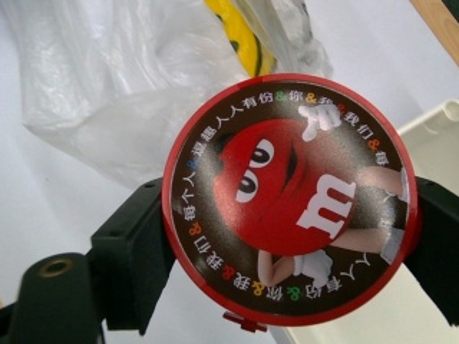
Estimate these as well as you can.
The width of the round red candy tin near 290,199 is 64 mm.
